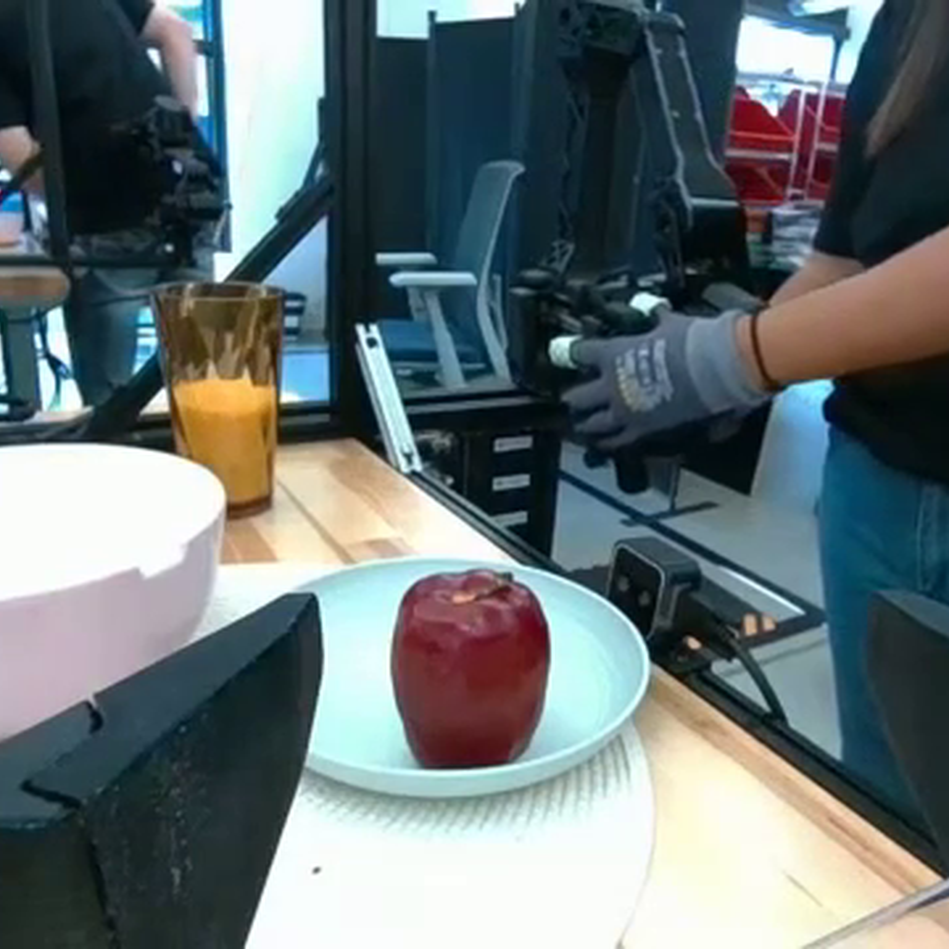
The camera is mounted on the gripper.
Q: what's the in-plane offset to the apple near <470, 641> from the tool tip's line
A: The offset is 2.8cm to the left and 11.2cm down.
Q: Along the gripper's pointing direction, how far is the fingertip plane from the apple near <470, 641>?
A: 18.9cm or so.
Q: To center the gripper on the bowl near <9, 602>, go left or right?
A: It's left for the bowl near <9, 602>.
Q: Still short of the bowl near <9, 602> after the jaws advance 9cm straight ahead? Return a boolean.
A: True
